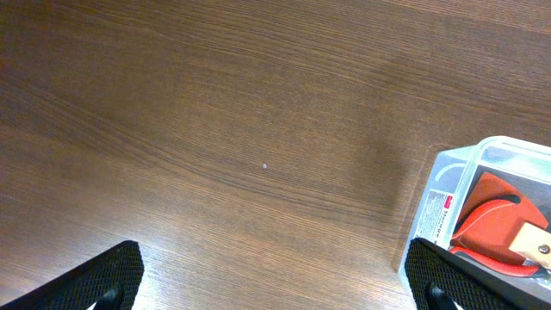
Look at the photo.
How much distance separates the camera from point (266, 282)?
=> 35.4 cm.
What is the Euclidean distance between point (285, 155) and point (401, 62)?
=> 18.1 cm.
depth of point (401, 62)
=> 33.8 cm.
Estimate depth: point (285, 155).
=> 35.2 cm.
Depth of point (430, 146) from the viewer?
=> 33.2 cm.
